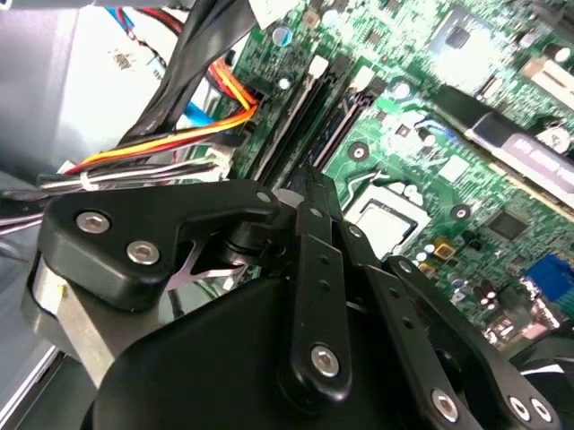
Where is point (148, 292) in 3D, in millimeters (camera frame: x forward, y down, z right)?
(72, 16, -28)

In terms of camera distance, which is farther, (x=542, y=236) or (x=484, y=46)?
(x=542, y=236)

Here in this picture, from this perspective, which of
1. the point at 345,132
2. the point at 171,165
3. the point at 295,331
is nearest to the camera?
the point at 295,331

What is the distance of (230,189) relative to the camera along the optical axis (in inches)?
4.46

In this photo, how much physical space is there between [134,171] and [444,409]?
5.65 inches

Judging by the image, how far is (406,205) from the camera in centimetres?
20.9

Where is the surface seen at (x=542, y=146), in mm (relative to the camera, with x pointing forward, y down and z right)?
(121, -23, 88)

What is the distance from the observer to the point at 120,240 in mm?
74

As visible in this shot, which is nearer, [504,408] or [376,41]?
[504,408]

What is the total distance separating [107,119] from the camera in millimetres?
217

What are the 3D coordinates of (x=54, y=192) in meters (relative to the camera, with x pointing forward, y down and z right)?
(0.156, -0.009, -0.103)

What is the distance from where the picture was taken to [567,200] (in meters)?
0.13

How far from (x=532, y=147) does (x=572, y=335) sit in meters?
0.12

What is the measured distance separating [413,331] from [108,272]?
6.9cm

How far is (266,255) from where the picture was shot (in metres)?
0.12

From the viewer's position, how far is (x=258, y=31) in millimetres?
170

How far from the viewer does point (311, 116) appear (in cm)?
18.3

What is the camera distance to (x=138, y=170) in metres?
0.16

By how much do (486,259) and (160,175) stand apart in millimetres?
205

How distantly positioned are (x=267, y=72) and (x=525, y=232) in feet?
0.60

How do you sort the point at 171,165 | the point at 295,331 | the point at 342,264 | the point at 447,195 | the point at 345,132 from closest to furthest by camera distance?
the point at 295,331
the point at 342,264
the point at 171,165
the point at 345,132
the point at 447,195

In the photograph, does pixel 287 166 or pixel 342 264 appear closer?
pixel 342 264
